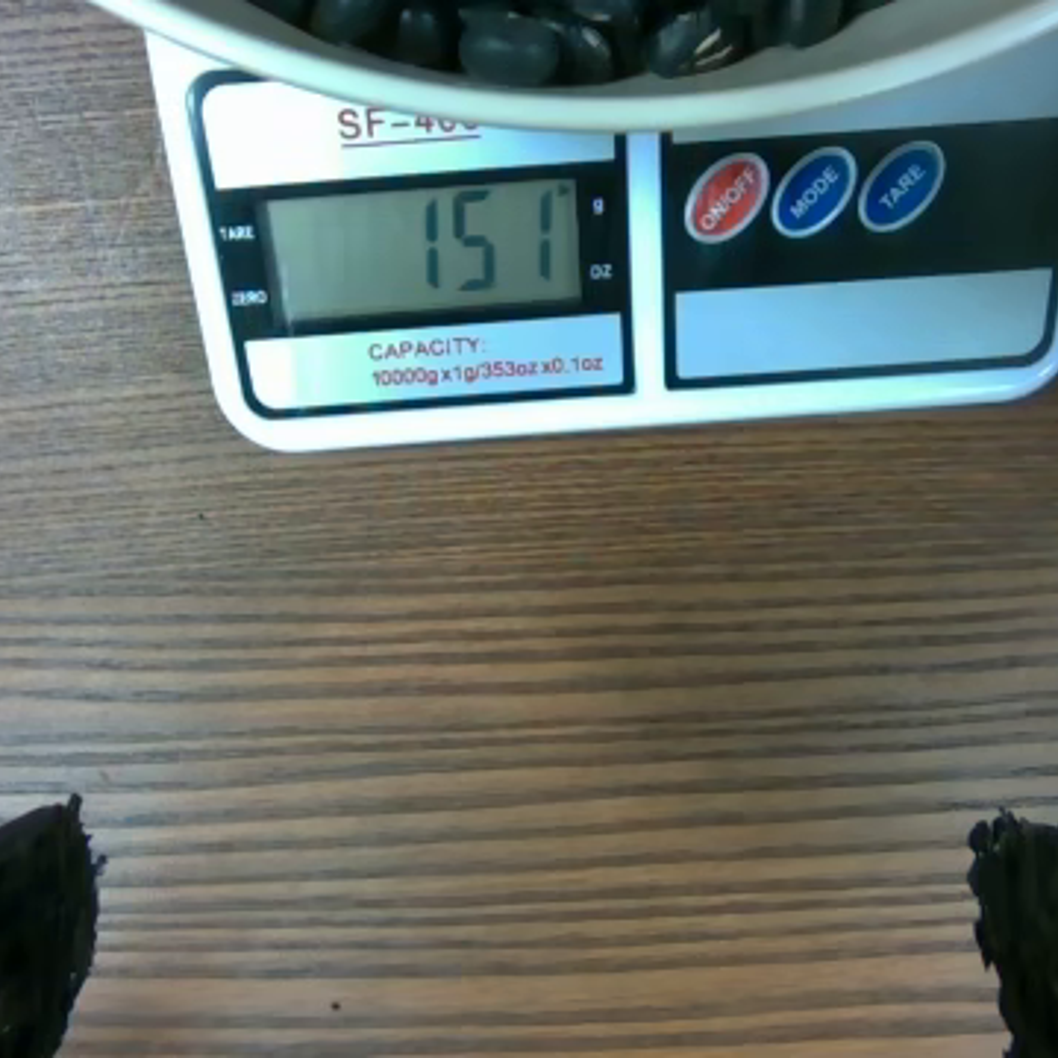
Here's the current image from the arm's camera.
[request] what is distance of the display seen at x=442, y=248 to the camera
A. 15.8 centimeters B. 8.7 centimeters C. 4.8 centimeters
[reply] A. 15.8 centimeters
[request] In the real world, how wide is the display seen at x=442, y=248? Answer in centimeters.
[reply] 1.9 centimeters.
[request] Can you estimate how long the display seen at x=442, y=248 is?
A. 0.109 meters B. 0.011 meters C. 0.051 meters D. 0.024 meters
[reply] C. 0.051 meters
